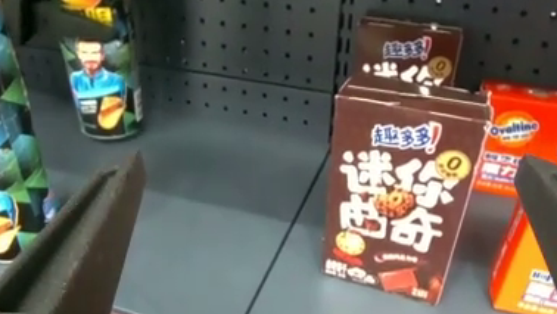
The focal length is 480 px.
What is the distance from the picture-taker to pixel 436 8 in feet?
1.42

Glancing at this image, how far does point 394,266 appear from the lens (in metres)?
0.33

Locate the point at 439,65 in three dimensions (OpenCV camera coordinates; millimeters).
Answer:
(139, -78, 411)

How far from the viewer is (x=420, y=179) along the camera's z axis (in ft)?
0.96

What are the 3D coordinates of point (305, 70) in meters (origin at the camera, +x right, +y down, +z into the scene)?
(0.028, -0.089, 0.500)

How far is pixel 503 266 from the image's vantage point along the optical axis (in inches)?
12.70

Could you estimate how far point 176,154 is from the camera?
19.87 inches

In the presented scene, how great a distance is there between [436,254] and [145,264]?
0.22m

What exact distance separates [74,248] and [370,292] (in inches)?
11.42

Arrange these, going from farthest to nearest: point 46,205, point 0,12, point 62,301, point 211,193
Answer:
point 211,193, point 46,205, point 0,12, point 62,301

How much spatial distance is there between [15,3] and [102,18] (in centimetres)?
7.2

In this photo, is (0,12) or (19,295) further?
(0,12)

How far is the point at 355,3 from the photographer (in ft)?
1.49

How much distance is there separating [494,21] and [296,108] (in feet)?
0.69

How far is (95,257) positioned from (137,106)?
1.479 feet

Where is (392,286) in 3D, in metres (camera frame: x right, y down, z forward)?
(0.082, 0.094, 0.340)

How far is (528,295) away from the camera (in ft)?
1.05

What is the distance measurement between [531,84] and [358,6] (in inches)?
6.84

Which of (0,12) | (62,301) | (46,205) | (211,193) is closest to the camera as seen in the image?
(62,301)

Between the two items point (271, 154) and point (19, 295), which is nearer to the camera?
point (19, 295)

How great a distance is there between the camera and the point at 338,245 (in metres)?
0.34

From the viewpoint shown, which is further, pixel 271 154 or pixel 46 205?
pixel 271 154

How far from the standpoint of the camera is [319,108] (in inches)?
20.30
